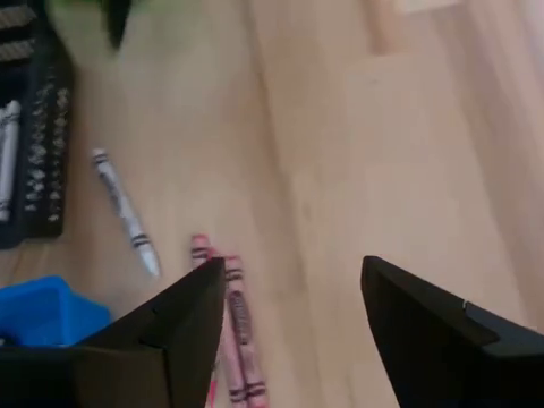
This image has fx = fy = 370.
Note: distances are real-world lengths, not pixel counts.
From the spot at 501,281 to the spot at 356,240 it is 7.8 centimetres.
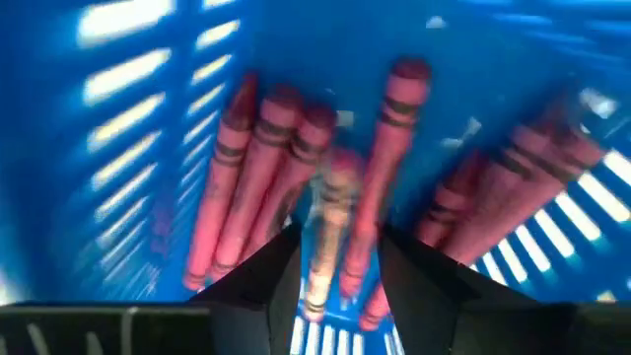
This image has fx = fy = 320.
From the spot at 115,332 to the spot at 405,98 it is 6.8 centimetres.
